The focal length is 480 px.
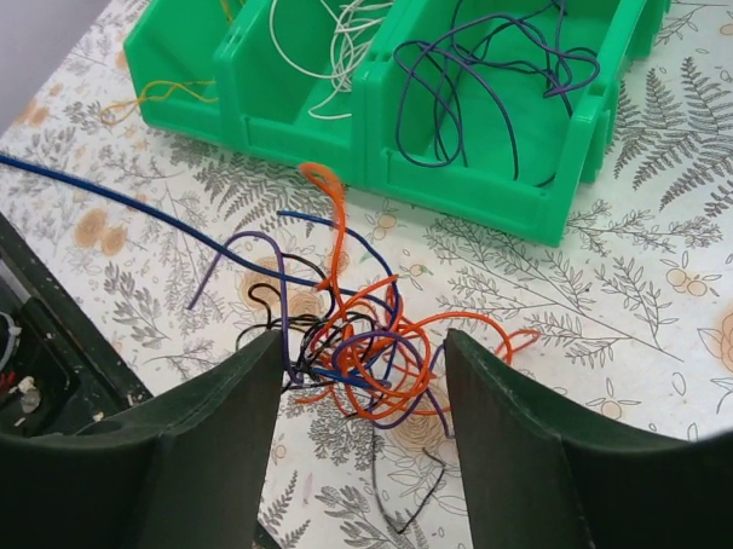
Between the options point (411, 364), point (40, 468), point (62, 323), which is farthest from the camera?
point (62, 323)

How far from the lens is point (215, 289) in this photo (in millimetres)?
356

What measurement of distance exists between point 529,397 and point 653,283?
196 mm

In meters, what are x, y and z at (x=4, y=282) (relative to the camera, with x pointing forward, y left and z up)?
(0.466, 0.359, -0.008)

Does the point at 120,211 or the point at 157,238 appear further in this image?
the point at 120,211

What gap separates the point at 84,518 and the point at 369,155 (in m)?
0.25

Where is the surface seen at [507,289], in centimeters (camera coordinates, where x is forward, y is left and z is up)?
(27.3, -8.1, -0.9)

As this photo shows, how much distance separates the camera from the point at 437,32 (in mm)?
283

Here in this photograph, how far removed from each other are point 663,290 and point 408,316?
13.7cm

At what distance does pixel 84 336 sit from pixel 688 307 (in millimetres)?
432

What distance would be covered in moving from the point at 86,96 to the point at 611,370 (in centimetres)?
58.3

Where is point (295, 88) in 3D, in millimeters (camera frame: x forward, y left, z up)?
(372, 55, 145)

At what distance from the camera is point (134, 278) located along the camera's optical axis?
15.50 inches

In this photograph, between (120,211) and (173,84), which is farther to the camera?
(120,211)

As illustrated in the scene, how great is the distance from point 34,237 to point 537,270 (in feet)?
1.56

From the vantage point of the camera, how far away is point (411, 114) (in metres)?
0.29

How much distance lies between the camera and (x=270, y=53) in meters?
0.34

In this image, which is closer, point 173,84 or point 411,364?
point 411,364

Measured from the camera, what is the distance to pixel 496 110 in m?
0.32

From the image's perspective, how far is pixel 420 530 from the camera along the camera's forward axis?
0.803ft

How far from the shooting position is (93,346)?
1.274 ft

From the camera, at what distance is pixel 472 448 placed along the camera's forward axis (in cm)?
11.3

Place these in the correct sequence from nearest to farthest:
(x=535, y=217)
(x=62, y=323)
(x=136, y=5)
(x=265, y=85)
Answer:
(x=535, y=217) → (x=265, y=85) → (x=62, y=323) → (x=136, y=5)
